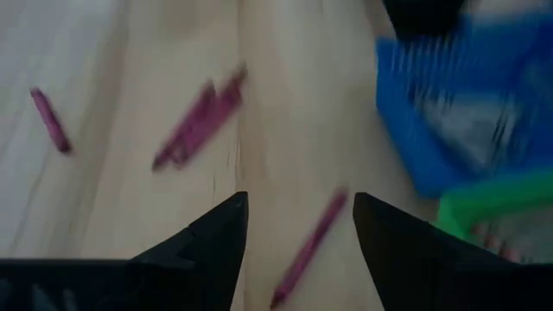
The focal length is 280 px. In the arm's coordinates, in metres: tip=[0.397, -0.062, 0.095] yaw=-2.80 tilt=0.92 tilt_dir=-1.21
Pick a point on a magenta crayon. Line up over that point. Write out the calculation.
Magenta crayon: at (285, 288)
Where the gripper would land: (297, 260)
Error right in the image ~ -0.008 m
Error up in the image ~ -0.016 m
Image right, in the arm's axes = (cos(yaw), sin(yaw)) = (cos(-2.80), sin(-2.80)) = (-0.942, -0.335)
Image up, in the arm's axes = (-sin(yaw), cos(yaw)) = (0.335, -0.942)
Move = error right * image right + error up * image up = -0.008 * (-0.942, -0.335) + (-0.016) * (0.335, -0.942) = (0.002, 0.018) m
New position = tip + move = (0.397, -0.062) + (0.002, 0.018) = (0.399, -0.044) m
Length of the move = sqrt(0.002**2 + 0.018**2) = 0.018 m
Lined up before the move (within 0.02 m)? 0.018 < 0.02, so yes
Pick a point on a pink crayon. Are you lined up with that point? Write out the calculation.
Pink crayon: at (47, 112)
Where the gripper would land: (297, 260)
Error right in the image ~ -0.218 m
Error up in the image ~ 0.124 m
Image right, in the arm's axes = (cos(yaw), sin(yaw)) = (cos(-2.80), sin(-2.80)) = (-0.942, -0.335)
Image up, in the arm's axes = (-sin(yaw), cos(yaw)) = (0.335, -0.942)
Move = error right * image right + error up * image up = -0.218 * (-0.942, -0.335) + 0.124 * (0.335, -0.942) = (0.247, -0.044) m
New position = tip + move = (0.397, -0.062) + (0.247, -0.044) = (0.644, -0.106) m
Length of the move = sqrt(0.247**2 + (-0.044)**2) = 0.251 m
Lined up (within 0.02 m)? 0.251 >= 0.02, so no
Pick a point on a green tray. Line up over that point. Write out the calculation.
Green tray: at (479, 202)
Where the gripper would land: (297, 260)
Error right in the image ~ 0.094 m
Error up in the image ~ 0.016 m
Image right, in the arm's axes = (cos(yaw), sin(yaw)) = (cos(-2.80), sin(-2.80)) = (-0.942, -0.335)
Image up, in the arm's axes = (-sin(yaw), cos(yaw)) = (0.335, -0.942)
Move = error right * image right + error up * image up = 0.094 * (-0.942, -0.335) + 0.016 * (0.335, -0.942) = (-0.083, -0.047) m
New position = tip + move = (0.397, -0.062) + (-0.083, -0.047) = (0.314, -0.109) m
Length of the move = sqrt((-0.083)**2 + (-0.047)**2) = 0.095 m
Lined up before the move (within 0.02 m)? 0.095 >= 0.02, so no
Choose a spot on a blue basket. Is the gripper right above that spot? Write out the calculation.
Blue basket: at (473, 61)
Where the gripper would land: (297, 260)
Error right in the image ~ 0.145 m
Error up in the image ~ 0.143 m
Image right, in the arm's axes = (cos(yaw), sin(yaw)) = (cos(-2.80), sin(-2.80)) = (-0.942, -0.335)
Image up, in the arm's axes = (-sin(yaw), cos(yaw)) = (0.335, -0.942)
Move = error right * image right + error up * image up = 0.145 * (-0.942, -0.335) + 0.143 * (0.335, -0.942) = (-0.089, -0.183) m
New position = tip + move = (0.397, -0.062) + (-0.089, -0.183) = (0.308, -0.245) m
Length of the move = sqrt((-0.089)**2 + (-0.183)**2) = 0.203 m
Lined up (within 0.02 m)? 0.203 >= 0.02, so no
